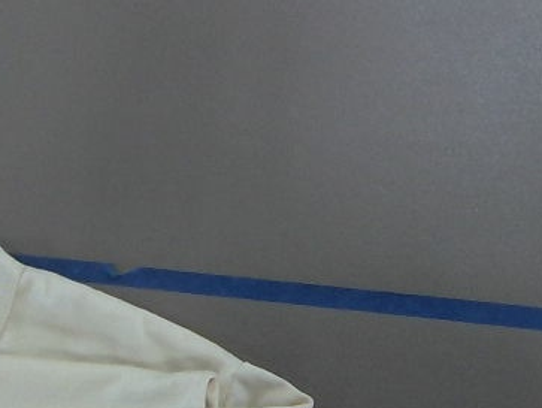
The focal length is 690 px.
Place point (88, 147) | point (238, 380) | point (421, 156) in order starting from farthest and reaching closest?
1. point (88, 147)
2. point (421, 156)
3. point (238, 380)

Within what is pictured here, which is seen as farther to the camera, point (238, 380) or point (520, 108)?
point (520, 108)

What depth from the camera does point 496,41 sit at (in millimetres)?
346

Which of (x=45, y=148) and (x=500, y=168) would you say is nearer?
(x=500, y=168)

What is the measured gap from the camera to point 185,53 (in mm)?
364

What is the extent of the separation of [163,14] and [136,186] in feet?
0.317

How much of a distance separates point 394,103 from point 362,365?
12.8 centimetres

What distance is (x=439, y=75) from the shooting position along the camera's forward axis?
345mm

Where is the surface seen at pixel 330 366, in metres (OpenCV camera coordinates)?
(0.027, 0.072, 0.313)

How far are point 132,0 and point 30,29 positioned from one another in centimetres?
5.6

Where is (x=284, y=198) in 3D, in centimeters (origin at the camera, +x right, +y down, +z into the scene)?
(0.7, -0.3, 33.6)

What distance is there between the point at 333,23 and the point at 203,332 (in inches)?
6.70

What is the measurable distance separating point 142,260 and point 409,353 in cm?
13.2

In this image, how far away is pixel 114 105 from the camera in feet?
1.183

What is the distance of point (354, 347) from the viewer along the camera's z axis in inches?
12.36

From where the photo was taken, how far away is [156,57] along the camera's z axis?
36.6 cm

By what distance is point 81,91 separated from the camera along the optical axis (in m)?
0.365

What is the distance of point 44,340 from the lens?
0.331 m

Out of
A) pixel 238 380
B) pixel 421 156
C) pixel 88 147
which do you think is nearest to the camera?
pixel 238 380

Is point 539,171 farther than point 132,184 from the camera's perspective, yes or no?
No

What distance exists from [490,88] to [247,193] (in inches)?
5.26

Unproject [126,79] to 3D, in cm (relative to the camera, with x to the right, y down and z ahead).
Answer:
(-7.5, -6.5, 36.4)

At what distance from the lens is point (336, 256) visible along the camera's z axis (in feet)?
1.068
